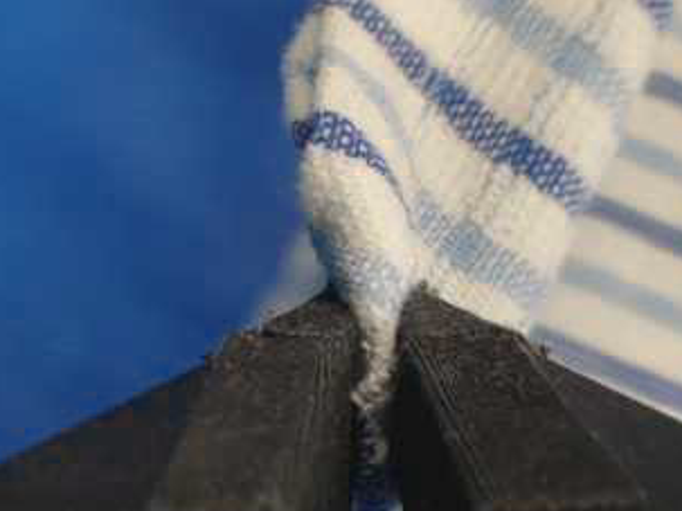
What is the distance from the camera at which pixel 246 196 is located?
0.820ft

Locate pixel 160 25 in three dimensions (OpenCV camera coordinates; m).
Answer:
(-0.034, -0.043, 0.266)

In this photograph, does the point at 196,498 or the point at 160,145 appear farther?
the point at 160,145

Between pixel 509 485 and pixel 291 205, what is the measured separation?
0.539 ft

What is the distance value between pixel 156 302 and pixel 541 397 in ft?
0.462

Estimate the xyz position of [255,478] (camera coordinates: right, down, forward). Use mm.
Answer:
(-5, 14, 88)

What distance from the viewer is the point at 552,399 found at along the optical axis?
10.6 centimetres

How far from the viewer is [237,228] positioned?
0.247 metres

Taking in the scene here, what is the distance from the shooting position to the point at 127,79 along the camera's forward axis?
10.24 inches

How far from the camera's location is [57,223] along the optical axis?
0.808 ft

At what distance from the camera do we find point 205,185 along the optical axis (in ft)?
0.822

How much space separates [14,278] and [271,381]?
0.454 feet

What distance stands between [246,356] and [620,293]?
137 millimetres

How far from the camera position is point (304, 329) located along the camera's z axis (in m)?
0.131

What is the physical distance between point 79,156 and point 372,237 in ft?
0.373

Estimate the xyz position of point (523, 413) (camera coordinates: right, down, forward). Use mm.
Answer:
(13, 11, 104)

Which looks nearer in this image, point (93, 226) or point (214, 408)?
point (214, 408)

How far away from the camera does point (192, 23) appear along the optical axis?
10.48 inches

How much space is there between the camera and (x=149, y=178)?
251 mm

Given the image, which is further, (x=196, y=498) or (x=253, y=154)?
(x=253, y=154)

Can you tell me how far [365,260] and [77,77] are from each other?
0.413 feet
